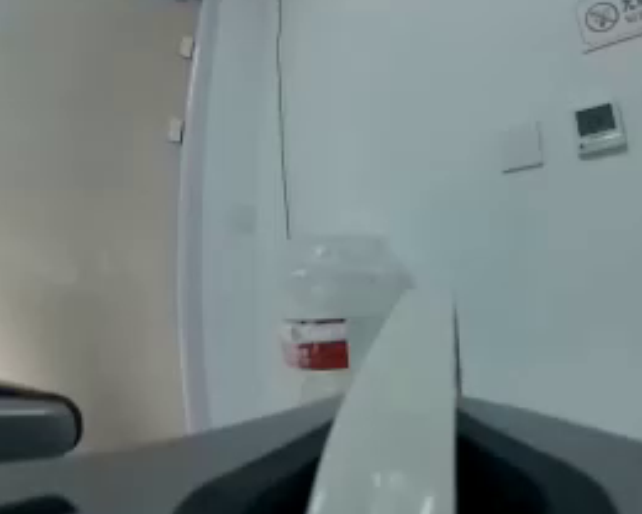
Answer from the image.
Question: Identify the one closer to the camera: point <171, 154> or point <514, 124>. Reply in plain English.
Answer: Of point <171, 154> and point <514, 124>, the one in front from the camera's view is point <514, 124>.

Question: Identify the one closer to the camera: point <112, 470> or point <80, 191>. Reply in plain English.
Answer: Of point <112, 470> and point <80, 191>, the one in front from the camera's view is point <112, 470>.

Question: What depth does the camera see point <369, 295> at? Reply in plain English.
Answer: In camera coordinates, point <369, 295> has a depth of 71.8cm.

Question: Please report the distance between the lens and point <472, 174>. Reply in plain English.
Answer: From where the picture was taken, point <472, 174> is about 71.2cm away.

